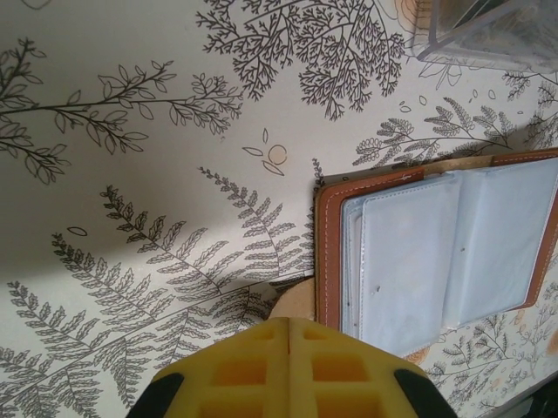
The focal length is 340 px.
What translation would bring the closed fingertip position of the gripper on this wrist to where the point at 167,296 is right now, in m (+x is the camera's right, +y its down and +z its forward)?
(-0.042, -0.003, 0.026)

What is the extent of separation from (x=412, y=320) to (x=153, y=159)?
148 mm

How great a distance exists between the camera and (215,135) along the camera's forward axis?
4.32 inches

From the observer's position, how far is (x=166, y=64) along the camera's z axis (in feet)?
0.317

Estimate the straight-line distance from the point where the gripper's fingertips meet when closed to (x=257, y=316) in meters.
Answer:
0.051

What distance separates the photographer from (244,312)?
0.454 feet

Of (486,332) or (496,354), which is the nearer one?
(486,332)

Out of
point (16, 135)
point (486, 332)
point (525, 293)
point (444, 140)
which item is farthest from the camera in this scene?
point (486, 332)

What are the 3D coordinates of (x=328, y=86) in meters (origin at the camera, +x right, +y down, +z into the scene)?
(0.017, -0.045, 0.123)

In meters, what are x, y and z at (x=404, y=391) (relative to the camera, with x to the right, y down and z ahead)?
(0.021, 0.031, 0.057)

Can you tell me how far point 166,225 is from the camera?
11.2cm

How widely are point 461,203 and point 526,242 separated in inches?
2.47

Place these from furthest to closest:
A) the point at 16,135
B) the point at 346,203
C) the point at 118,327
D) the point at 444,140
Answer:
the point at 444,140 → the point at 346,203 → the point at 118,327 → the point at 16,135

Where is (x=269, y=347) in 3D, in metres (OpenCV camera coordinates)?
(-0.003, 0.030, 0.074)

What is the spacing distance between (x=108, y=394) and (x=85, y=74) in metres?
0.108

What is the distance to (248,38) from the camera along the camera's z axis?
4.12 inches

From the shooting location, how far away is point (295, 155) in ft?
0.412

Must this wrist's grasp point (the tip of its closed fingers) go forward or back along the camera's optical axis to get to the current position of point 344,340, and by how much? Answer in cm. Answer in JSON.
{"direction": "back", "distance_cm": 1.8}

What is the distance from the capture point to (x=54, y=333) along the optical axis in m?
0.106

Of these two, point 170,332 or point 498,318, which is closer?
point 170,332

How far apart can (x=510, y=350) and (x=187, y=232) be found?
0.981ft

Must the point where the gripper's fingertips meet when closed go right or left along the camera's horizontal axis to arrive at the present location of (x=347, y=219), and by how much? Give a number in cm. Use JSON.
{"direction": "right", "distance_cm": 2.5}

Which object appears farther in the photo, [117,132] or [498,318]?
[498,318]

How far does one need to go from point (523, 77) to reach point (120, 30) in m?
0.188

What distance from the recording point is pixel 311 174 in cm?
13.2

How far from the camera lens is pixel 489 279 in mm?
192

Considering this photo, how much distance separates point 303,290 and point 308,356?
78mm
